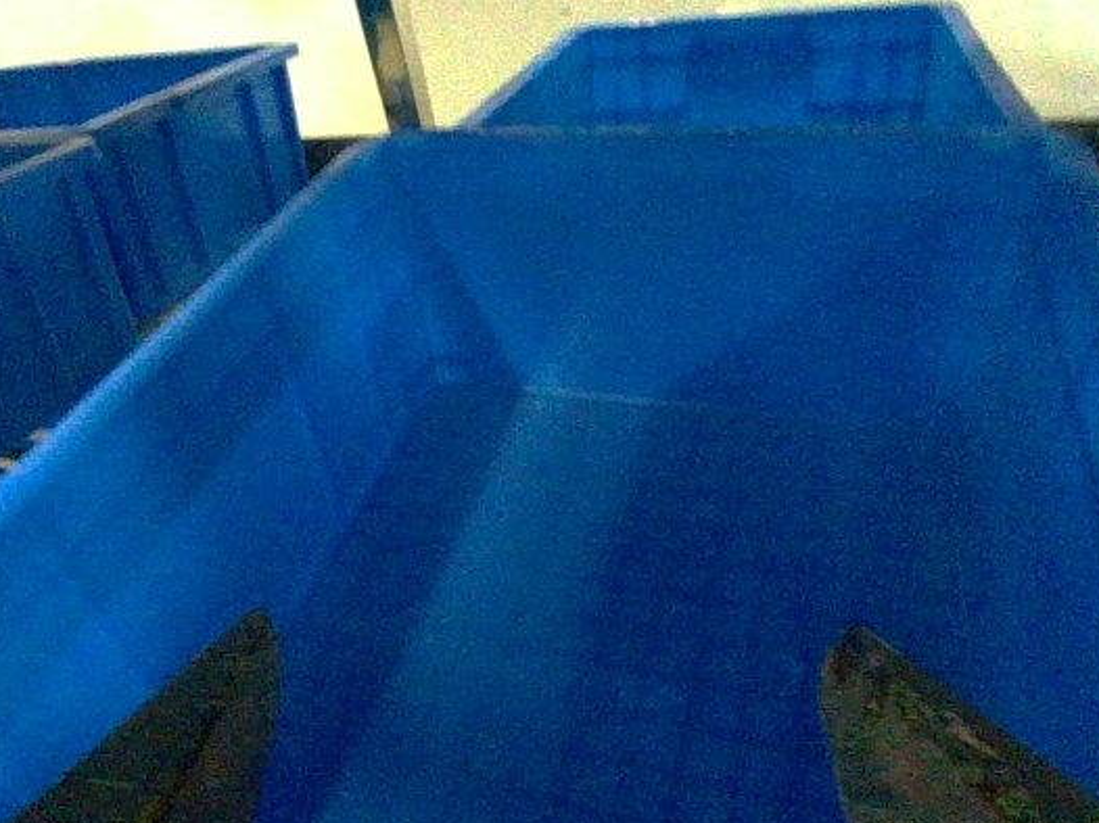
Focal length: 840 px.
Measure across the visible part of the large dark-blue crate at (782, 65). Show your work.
Actual size ~ 33.2 cm
Edge pixels: (531, 65), (999, 65)
Size in pixels = 999 - 531 = 468 px
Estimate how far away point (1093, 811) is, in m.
0.07
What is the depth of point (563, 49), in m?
0.72
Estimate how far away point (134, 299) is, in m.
0.71
